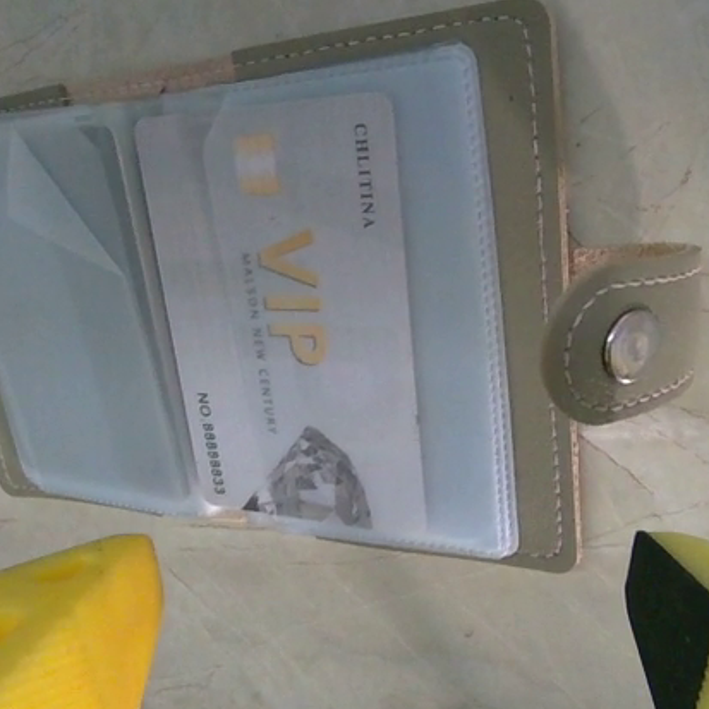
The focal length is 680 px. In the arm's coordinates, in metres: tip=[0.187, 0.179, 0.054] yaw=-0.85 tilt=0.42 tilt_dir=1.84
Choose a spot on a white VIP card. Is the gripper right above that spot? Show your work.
White VIP card: at (297, 304)
Where the gripper would land: (470, 446)
Gap right in the image ≈ -0.034 m
Gap up in the image ≈ 0.025 m
Image right, in the arm's axes = (cos(yaw), sin(yaw)) = (cos(-0.85), sin(-0.85)) = (0.660, -0.751)
Image up, in the arm's axes = (-sin(yaw), cos(yaw)) = (0.751, 0.660)
Move = gap right × image right + gap up × image up = -0.034 × (0.660, -0.751) + 0.025 × (0.751, 0.660) = (-0.004, 0.042) m
New position = tip + move = (0.187, 0.179) + (-0.004, 0.042) = (0.183, 0.221) m
Distance to move = √((-0.004)² + 0.042²) = 0.042 m
Lined up (within 0.02 m)? 0.042 ≥ 0.02, so no
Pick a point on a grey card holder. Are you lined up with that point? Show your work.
Grey card holder: at (67, 347)
Where the gripper would land: (470, 446)
Gap right in the image ≈ -0.096 m
Gap up in the image ≈ 0.010 m
Image right, in the arm's axes = (cos(yaw), sin(yaw)) = (cos(-0.85), sin(-0.85)) = (0.660, -0.751)
Image up, in the arm's axes = (-sin(yaw), cos(yaw)) = (0.751, 0.660)
Move = gap right × image right + gap up × image up = -0.096 × (0.660, -0.751) + 0.010 × (0.751, 0.660) = (-0.056, 0.079) m
New position = tip + move = (0.187, 0.179) + (-0.056, 0.079) = (0.131, 0.258) m
Distance to move = √((-0.056)² + 0.079²) = 0.097 m
Lined up (within 0.02 m)? 0.097 ≥ 0.02, so no
